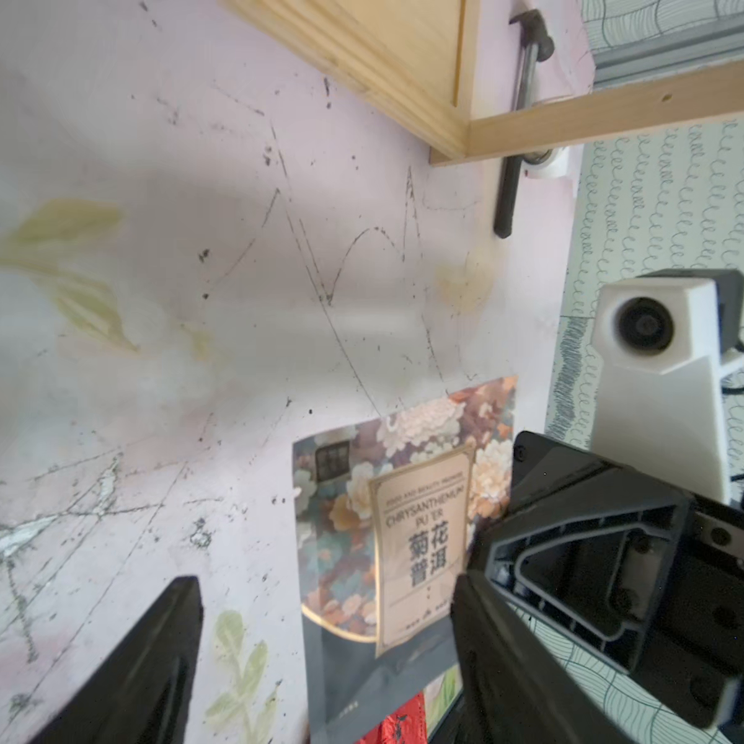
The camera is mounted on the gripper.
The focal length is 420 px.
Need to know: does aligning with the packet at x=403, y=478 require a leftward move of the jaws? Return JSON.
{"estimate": false}
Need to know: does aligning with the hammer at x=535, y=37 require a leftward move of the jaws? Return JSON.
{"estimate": false}
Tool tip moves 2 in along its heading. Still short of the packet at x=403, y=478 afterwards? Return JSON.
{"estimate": false}
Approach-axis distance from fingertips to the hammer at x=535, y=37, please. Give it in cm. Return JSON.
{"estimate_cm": 35.5}
